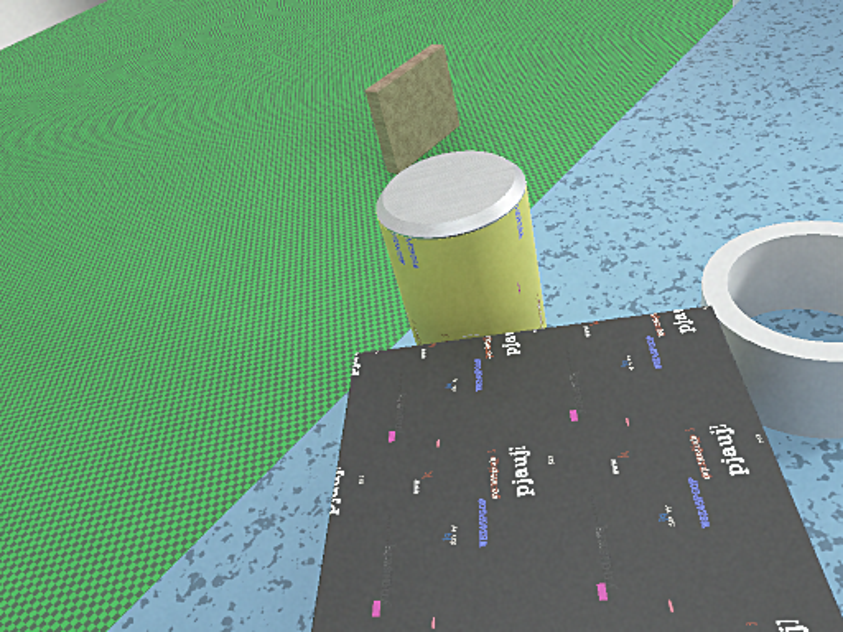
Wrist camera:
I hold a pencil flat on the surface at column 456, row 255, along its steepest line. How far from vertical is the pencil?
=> 0 deg.
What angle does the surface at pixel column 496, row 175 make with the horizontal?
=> 0 deg.
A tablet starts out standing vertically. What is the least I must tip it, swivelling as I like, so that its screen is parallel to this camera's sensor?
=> 39 deg.
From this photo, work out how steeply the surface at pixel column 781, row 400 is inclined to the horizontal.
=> 90 deg.
